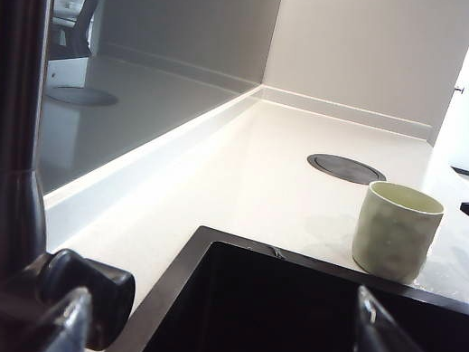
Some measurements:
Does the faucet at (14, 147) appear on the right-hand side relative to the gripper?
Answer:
No
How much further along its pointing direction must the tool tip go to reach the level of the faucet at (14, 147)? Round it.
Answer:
The faucet at (14, 147) is 12 centimetres ahead.
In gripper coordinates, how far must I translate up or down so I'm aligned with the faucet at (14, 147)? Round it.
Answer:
Move the gripper 3 centimetres down.
